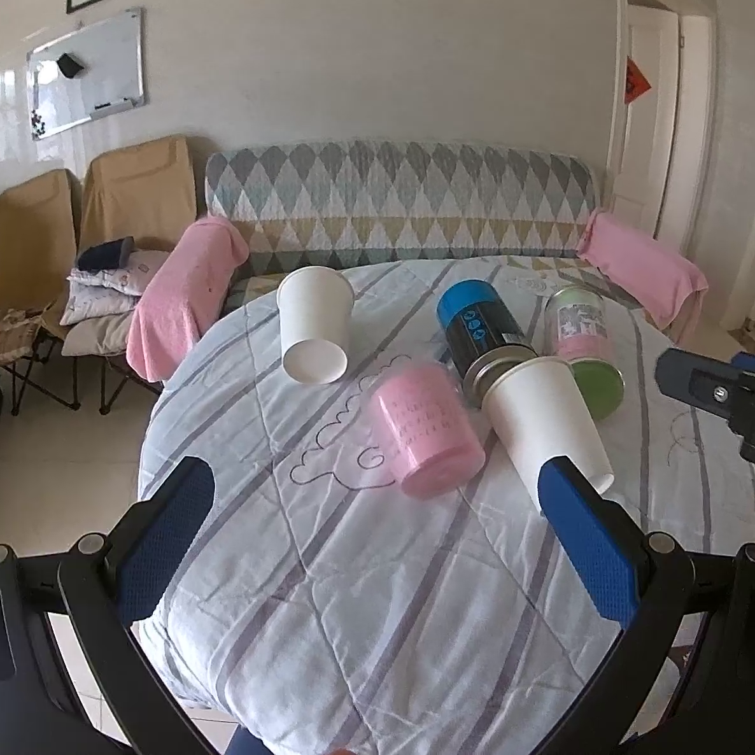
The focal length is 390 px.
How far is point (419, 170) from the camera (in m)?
1.30
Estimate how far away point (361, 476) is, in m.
0.24
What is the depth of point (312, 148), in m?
1.27
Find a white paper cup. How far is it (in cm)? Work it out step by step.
Location: (312, 296)
Edge pixels: (315, 267), (315, 384)
Size in the image = 384 - 267 = 117 px
Real size ~ 10.2 cm
Depth = focal length * real size / size in the image = 390 * 10.2 / 117 = 34.0 cm
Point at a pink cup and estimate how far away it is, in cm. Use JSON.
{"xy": [426, 437], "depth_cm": 21.0}
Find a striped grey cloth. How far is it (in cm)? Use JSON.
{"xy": [330, 610], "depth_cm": 16.8}
